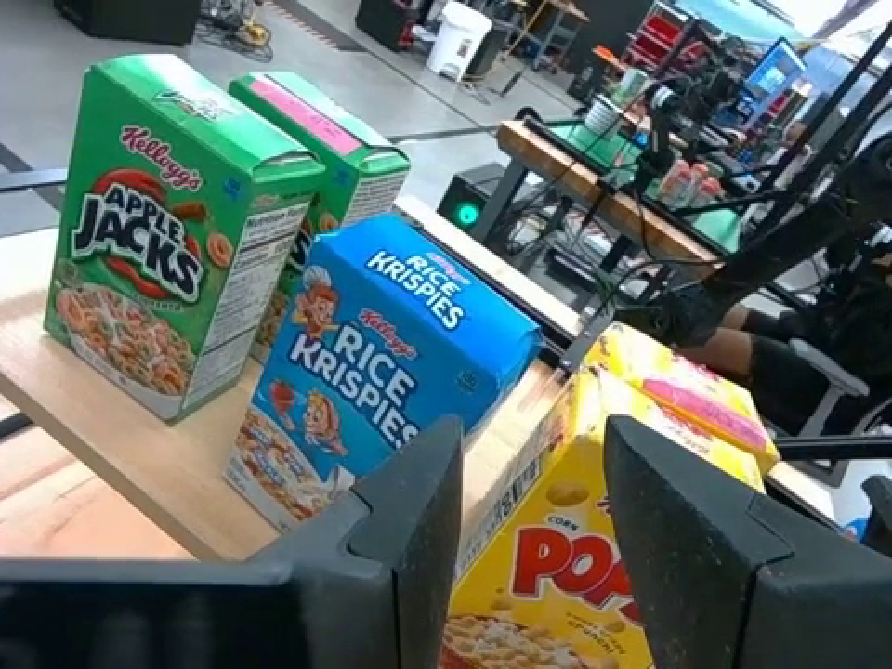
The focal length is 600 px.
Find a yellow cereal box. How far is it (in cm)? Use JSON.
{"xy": [692, 391], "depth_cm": 22.0}
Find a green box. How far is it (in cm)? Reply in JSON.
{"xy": [192, 183], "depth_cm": 20.6}
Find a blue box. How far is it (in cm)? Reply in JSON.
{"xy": [406, 346], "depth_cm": 18.7}
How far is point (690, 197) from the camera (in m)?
1.768
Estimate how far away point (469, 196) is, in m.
2.139
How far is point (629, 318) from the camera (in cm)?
68.6
